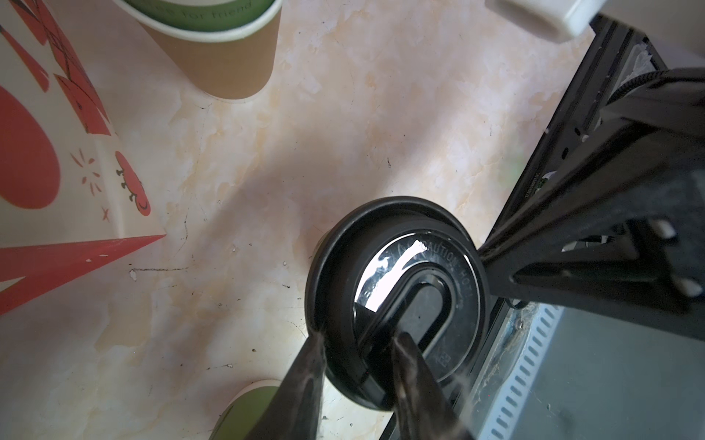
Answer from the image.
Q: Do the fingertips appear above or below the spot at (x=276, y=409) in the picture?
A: above
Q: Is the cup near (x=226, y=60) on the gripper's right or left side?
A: left
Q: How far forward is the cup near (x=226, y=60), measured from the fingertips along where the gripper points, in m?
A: 0.09 meters
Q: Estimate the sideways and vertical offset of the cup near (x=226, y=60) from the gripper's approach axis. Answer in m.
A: left: 0.07 meters and up: 0.10 meters
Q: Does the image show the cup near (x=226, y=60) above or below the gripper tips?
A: above
